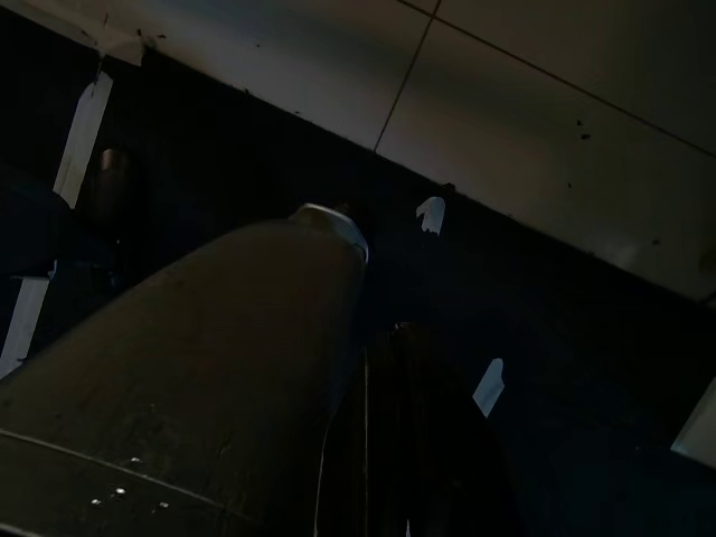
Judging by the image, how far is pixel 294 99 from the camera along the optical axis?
0.561 m

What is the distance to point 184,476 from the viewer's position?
76 mm

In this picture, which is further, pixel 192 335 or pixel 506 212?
pixel 506 212

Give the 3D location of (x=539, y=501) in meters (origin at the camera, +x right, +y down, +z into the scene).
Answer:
(0.243, 0.320, 0.605)

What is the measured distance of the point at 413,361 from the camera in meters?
0.083

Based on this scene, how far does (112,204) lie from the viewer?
558mm

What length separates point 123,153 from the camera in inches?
22.33

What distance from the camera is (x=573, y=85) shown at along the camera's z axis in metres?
0.533

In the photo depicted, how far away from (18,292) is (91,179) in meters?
0.184

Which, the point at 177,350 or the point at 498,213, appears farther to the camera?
the point at 498,213

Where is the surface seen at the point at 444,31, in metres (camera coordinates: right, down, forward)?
(0.103, -0.275, 0.536)

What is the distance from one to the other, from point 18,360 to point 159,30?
47.2 cm

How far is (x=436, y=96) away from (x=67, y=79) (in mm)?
459

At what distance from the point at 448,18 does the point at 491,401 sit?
1.562ft

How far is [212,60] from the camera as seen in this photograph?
0.556 meters

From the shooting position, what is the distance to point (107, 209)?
1.830 ft

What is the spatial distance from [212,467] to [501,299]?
21.12 inches

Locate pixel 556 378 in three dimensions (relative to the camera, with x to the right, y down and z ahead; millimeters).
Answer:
(254, 148, 580)

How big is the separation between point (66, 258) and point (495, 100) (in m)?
0.504

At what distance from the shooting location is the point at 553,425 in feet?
1.931

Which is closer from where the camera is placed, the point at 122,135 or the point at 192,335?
the point at 192,335
